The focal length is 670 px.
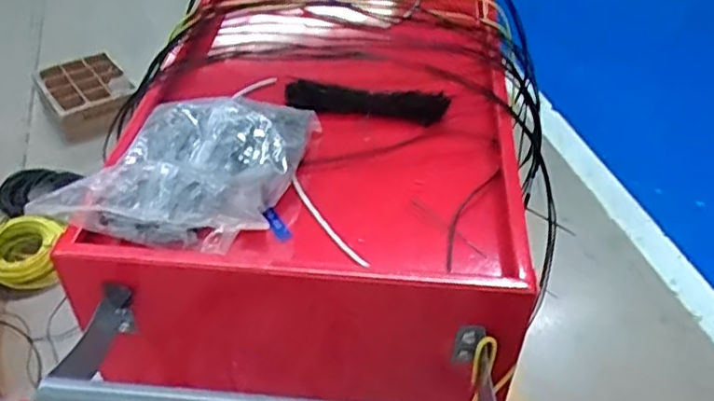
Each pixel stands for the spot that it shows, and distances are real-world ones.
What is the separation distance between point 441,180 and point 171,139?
0.28 m

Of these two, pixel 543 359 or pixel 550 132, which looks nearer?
pixel 543 359

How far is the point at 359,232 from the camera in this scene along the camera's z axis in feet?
2.32

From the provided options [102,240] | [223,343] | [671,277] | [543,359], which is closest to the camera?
[102,240]

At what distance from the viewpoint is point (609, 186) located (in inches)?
76.25

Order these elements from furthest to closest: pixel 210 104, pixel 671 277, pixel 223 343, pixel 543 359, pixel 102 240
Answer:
1. pixel 671 277
2. pixel 543 359
3. pixel 223 343
4. pixel 210 104
5. pixel 102 240

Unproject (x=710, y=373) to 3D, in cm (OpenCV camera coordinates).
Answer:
(81.6, 39.9, 153.8)

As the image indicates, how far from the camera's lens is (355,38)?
80.1 centimetres

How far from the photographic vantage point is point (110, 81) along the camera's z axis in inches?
84.98

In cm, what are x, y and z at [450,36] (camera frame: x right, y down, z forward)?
(11.5, -20.0, 81.6)

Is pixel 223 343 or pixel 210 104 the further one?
pixel 223 343

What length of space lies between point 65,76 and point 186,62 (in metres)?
1.58

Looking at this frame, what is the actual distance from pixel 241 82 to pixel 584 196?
1262 mm

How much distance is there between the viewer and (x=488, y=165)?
27.86 inches

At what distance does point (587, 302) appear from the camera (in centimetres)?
165.2

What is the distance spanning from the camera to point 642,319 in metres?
1.61

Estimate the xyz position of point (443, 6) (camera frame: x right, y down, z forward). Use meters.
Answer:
(0.123, -0.278, 0.954)

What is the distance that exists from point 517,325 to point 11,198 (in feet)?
5.56

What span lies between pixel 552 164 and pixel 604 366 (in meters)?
0.68

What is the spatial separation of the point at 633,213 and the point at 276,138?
1485 mm

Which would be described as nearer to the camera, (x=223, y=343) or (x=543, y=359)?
(x=223, y=343)

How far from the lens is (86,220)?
1.871 feet

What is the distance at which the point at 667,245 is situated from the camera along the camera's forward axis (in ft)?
5.99
